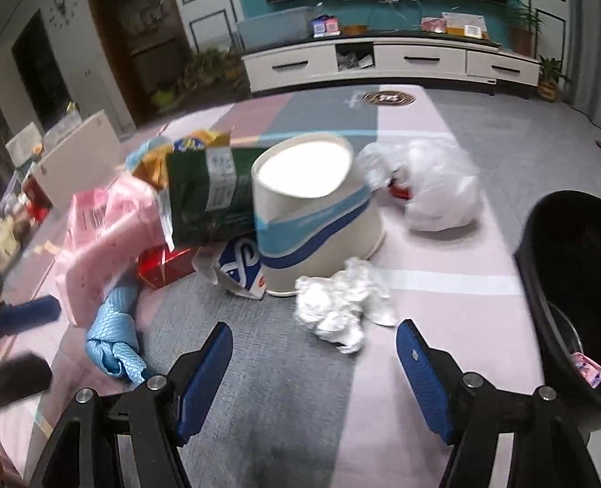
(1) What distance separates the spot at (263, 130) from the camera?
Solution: 38.0 centimetres.
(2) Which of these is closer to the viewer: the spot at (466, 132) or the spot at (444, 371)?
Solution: The spot at (444, 371).
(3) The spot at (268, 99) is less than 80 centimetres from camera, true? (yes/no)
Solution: Yes.
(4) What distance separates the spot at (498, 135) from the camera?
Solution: 103.4 centimetres.
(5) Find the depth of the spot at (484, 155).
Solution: 93.6 centimetres.
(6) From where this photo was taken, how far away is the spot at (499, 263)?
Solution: 16.2 centimetres.
